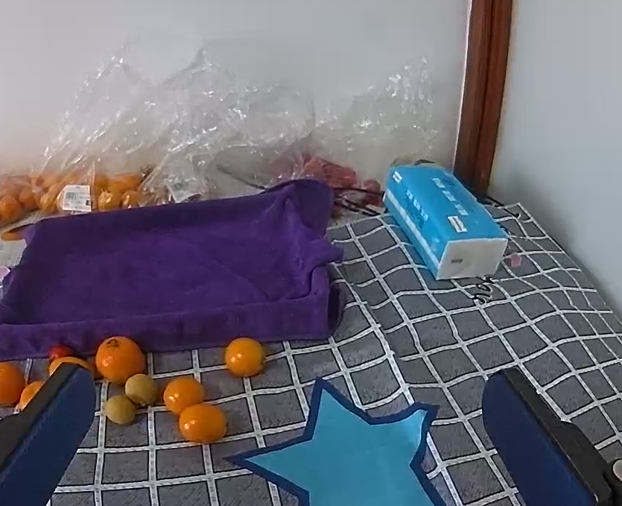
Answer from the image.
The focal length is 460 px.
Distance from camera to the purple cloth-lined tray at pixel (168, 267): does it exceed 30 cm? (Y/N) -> Y
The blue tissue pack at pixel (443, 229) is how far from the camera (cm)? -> Somewhere near 47.3 cm.
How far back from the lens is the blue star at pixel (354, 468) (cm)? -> The camera is 31.4 cm from the blue star at pixel (354, 468).
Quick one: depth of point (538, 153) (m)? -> Depth: 0.632 m.
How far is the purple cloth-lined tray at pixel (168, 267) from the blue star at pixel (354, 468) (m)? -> 0.307 m or so.
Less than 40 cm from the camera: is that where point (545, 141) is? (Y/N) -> N
